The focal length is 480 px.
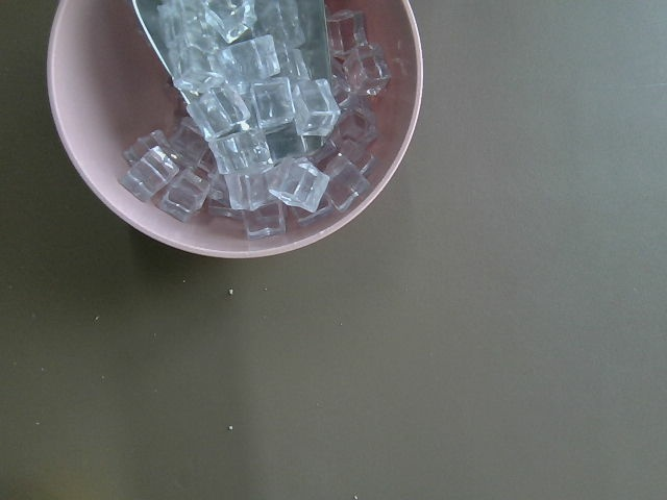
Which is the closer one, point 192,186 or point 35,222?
point 192,186

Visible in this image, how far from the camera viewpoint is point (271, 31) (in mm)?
265

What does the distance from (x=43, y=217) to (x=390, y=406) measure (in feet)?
0.95

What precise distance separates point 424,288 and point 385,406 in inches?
3.67

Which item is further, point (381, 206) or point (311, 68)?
point (381, 206)

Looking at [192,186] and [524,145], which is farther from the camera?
[524,145]

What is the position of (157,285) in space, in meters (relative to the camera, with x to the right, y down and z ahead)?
(-0.129, 0.027, 0.352)

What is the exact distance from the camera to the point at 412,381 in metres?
0.36

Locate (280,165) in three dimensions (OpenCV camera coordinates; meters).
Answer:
(-0.031, -0.048, 0.276)

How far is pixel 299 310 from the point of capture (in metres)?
0.36

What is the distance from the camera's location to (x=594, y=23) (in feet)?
1.19

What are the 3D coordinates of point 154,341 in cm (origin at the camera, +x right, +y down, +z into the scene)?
(-13.2, 6.8, 35.3)

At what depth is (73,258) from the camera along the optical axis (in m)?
0.35

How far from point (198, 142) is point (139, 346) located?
15.9 cm

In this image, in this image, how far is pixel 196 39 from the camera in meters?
0.26

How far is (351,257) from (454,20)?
0.19m

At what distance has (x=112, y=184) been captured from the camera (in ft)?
0.89

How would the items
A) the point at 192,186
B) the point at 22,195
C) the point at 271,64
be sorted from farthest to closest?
the point at 22,195 > the point at 192,186 > the point at 271,64

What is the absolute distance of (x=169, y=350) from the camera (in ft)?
1.16

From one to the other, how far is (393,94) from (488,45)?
11.5cm

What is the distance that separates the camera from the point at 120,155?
296 millimetres

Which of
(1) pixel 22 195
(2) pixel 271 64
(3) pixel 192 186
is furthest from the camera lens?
(1) pixel 22 195

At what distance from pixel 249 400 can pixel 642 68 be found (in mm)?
387
